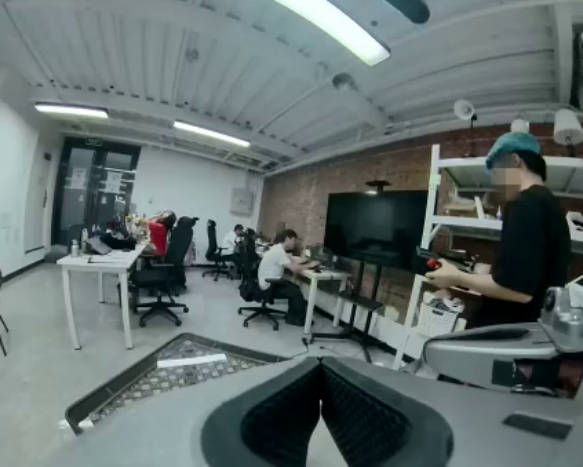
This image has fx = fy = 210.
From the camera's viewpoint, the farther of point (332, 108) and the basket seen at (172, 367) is point (332, 108).
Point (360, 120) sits 2.74 metres from the camera.
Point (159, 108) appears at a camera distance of 2.83 metres.
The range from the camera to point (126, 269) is 1.42 metres.
